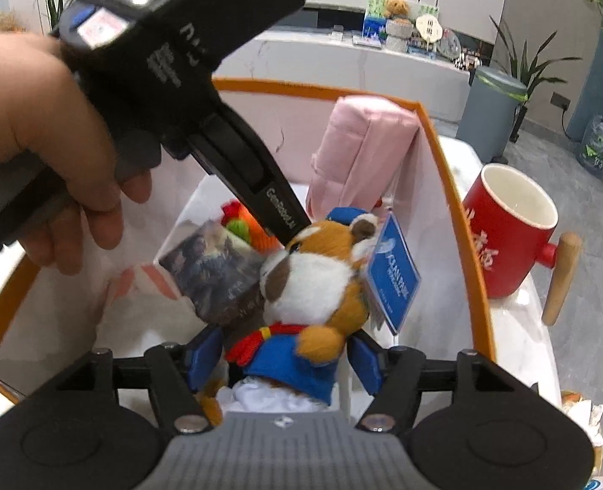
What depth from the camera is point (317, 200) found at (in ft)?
0.84

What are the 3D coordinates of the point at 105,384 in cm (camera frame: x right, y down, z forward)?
(-4.9, 3.5, 6.4)

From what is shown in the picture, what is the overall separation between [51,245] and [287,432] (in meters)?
0.12

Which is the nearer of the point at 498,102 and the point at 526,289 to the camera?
the point at 526,289

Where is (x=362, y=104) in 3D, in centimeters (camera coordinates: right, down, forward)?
(4.4, -9.8, 20.6)

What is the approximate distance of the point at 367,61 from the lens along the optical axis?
137.0 centimetres

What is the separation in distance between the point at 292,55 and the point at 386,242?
5.166 ft

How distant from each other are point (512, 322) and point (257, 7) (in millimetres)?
303

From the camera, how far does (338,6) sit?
136.9 cm

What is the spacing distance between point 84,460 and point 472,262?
154mm

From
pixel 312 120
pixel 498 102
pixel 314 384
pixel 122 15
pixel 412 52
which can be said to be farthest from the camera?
pixel 412 52

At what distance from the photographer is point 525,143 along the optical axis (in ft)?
4.97

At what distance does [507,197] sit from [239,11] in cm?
26.9

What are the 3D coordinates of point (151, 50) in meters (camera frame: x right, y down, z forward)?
(-0.037, -0.050, 0.064)

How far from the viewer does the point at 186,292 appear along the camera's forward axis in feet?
0.63

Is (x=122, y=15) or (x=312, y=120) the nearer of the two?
(x=122, y=15)

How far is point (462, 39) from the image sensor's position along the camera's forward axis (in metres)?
1.36

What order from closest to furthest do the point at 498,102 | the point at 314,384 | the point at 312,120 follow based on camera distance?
the point at 314,384 < the point at 312,120 < the point at 498,102

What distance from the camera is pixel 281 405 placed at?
0.09m

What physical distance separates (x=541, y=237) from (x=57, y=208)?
0.976ft

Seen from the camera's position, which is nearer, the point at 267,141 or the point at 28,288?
the point at 28,288

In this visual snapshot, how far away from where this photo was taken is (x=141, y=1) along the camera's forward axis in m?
0.06

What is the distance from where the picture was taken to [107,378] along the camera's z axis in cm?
6.6
